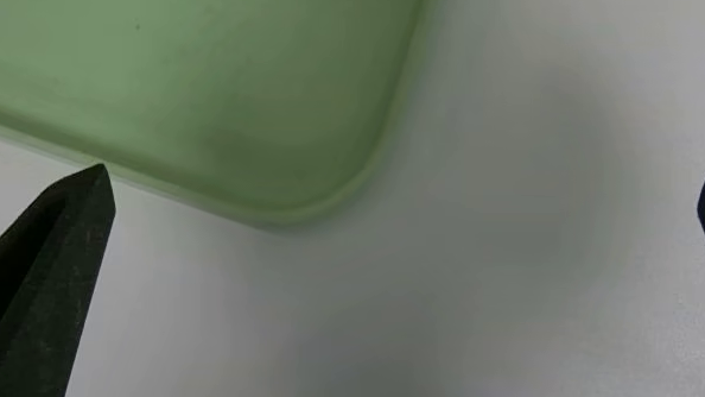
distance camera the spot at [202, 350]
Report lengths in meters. 0.229 m
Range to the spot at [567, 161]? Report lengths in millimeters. 212 mm
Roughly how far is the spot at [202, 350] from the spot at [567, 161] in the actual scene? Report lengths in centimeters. 11.9 cm
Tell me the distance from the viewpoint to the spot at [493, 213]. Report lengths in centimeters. 21.5 cm
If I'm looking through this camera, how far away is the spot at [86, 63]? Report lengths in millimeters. 240 mm
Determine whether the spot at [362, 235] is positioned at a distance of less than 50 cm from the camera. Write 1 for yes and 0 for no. 1
